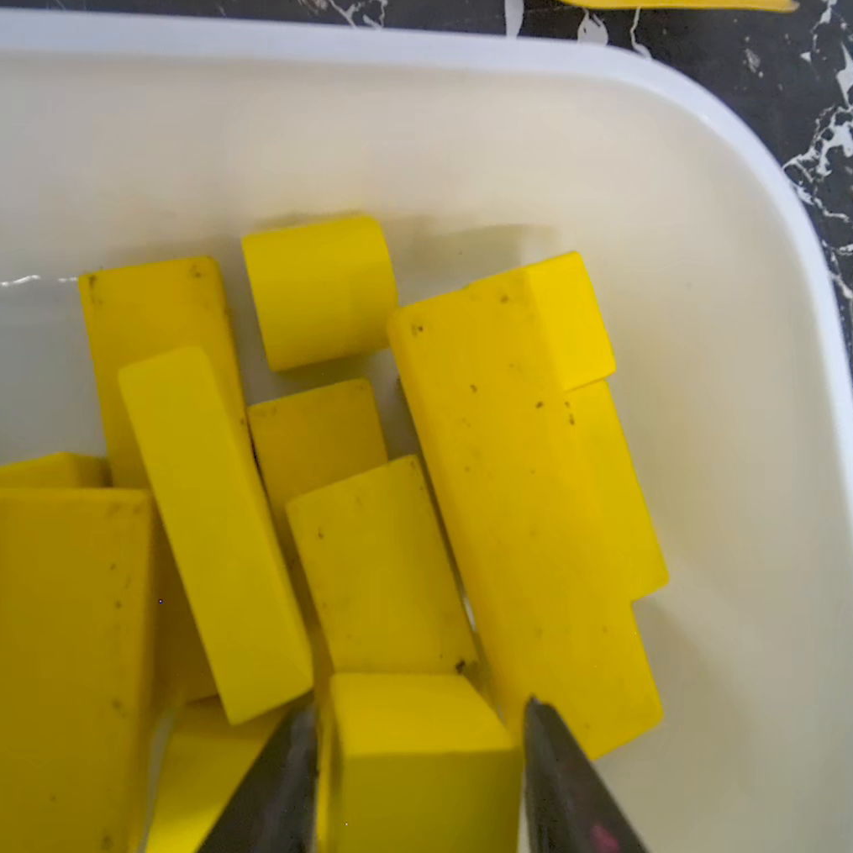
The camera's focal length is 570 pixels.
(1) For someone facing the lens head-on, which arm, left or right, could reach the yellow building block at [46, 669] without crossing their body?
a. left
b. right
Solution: b
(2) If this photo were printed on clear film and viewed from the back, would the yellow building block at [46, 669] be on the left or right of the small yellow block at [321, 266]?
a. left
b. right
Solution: b
